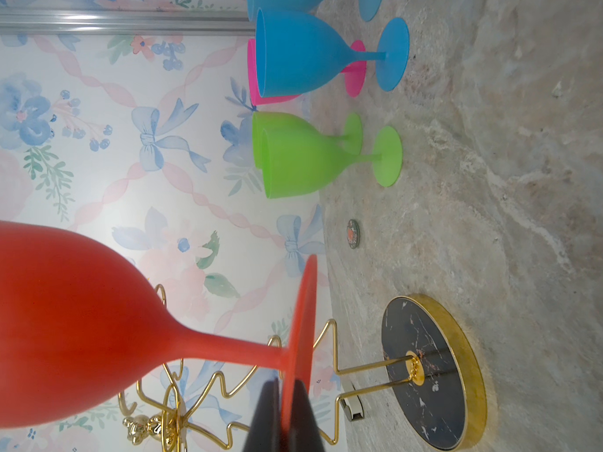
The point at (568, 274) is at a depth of 210 millimetres.
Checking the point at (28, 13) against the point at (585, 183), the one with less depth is the point at (585, 183).
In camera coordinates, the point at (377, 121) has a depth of 426 millimetres.
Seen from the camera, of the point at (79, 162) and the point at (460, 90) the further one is the point at (79, 162).
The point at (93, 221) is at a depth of 632 millimetres.
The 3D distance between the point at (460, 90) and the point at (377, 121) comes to 149 millimetres.
